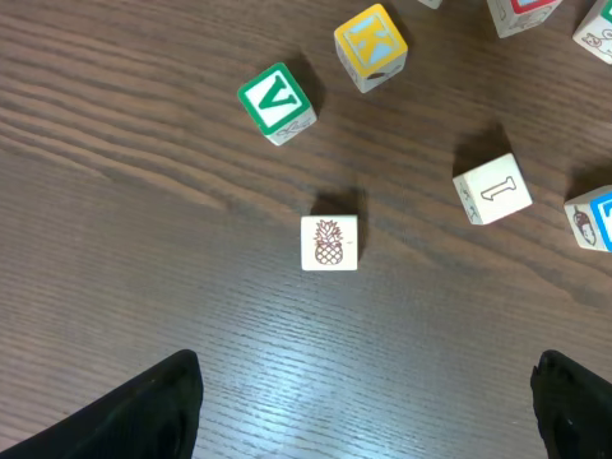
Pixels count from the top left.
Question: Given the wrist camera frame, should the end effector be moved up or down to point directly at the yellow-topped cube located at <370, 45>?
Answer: up

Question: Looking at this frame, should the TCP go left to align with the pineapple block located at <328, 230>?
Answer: yes

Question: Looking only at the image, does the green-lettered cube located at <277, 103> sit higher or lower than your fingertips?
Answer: higher

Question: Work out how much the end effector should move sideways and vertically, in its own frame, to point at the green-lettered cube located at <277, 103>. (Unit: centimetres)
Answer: 4.5 cm to the left / 3.6 cm up

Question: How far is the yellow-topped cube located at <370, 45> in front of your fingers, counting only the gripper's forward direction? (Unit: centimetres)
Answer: 17.0 cm

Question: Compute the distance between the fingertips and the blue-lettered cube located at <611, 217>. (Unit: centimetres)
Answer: 19.0 cm

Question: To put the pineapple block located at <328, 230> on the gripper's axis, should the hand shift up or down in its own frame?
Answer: down

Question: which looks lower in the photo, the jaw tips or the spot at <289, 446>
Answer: the spot at <289, 446>

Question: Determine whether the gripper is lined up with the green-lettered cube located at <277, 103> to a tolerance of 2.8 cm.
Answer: no

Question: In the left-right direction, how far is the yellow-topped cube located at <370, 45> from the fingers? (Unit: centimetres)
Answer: 0.4 cm to the right

